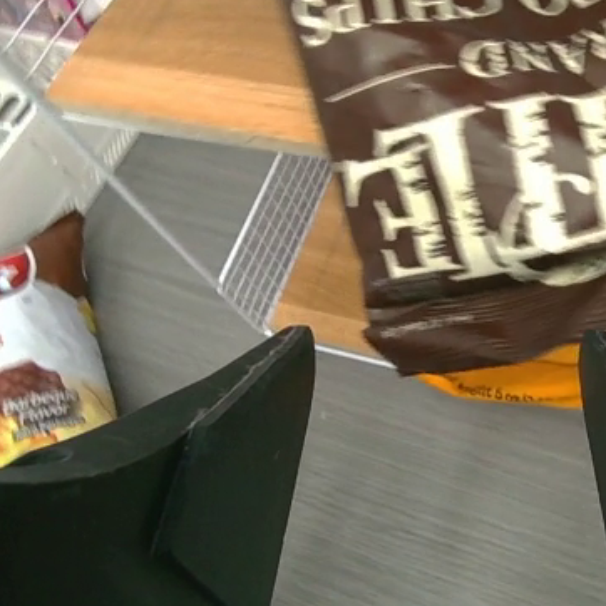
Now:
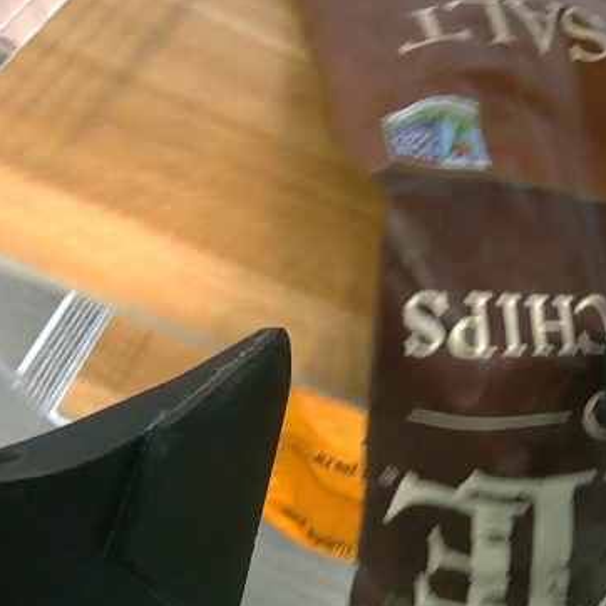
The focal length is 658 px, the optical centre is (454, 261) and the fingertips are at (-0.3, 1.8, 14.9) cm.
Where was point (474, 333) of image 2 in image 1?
[349, 14]
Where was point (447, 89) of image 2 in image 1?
out of view
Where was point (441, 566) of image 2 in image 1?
[395, 232]
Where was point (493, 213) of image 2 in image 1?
out of view
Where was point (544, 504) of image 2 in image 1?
[437, 136]
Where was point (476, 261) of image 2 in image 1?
out of view
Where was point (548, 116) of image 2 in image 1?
out of view
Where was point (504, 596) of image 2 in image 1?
[438, 243]
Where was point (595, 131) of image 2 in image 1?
out of view
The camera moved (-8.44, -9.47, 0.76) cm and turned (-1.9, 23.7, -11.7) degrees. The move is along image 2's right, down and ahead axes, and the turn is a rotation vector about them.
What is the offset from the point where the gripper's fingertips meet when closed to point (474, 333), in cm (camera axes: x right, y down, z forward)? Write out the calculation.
In image 1: (349, 14)
Lens distortion: small
With the camera's turn undone = (349, 14) rotated by (1.9, -23.7, 11.7) degrees = (98, -102)
Parallax in y = -102 - 333 = -435 px
Pixels from centre = -102 - 261 = -363 px
Depth = (focal length × move down - pixels from centre × move ahead) / parallax = (658 × (-9.47) - (-363) × 0.76) / (-435) = (-6231.26 - (-275.88)) / (-435) = -5955.38 / (-435) = 13.7 cm
Right of the camera = (x - centre x) × depth / focal length = (474 - 454) × 13.7 / 658 = 0.4 cm
Down from the camera = (y - centre y) × depth / focal length = (333 - 261) × 13.7 / 658 = 1.5 cm
Offset = (right, down, depth) - fingertips = (0.4, 1.5, 13.7) - (-0.3, 1.8, 14.9) = (0.7, -0.3, -1.2) cm
If I closed now, would that point be between the fingertips? maybe
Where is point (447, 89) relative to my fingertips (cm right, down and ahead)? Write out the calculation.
In image 1: out of view, so can't triangulate
Estimated depth ≈ 15.7 cm
Right of the camera = (x - centre x) × depth / focal length = (447 - 454) × 15.7 / 658 = -0.2 cm
Down from the camera = (y - centre y) × depth / focal length = (89 - 261) × 15.7 / 658 = -4.1 cm
Offset = (right, down, depth) - fingertips = (-0.2, -4.1, 15.7) - (-0.3, 1.8, 14.9) = (0.1, -5.9, 0.8) cm
If I closed now, would that point be between the fingertips? no
